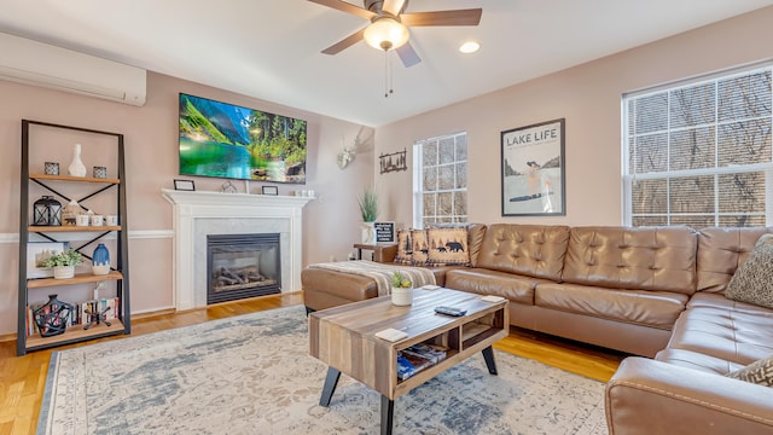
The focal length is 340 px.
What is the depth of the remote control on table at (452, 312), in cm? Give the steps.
Opposite edges: (434, 309), (466, 314)
Actual span ~ 17.8 cm
Apparent span = sqrt((466 - 434)**2 + (314 - 309)**2) = 32 px
Depth = focal length * actual span / apparent span = 340 * 17.8 / 32 = 189.1 cm
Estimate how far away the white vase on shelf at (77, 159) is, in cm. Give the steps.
Opposite edges: (77, 143), (76, 177)
Actual span ~ 29.7 cm
Apparent span = sqrt((77 - 76)**2 + (177 - 143)**2) = 34 px
Depth = focal length * actual span / apparent span = 340 * 29.7 / 34 = 297.0 cm
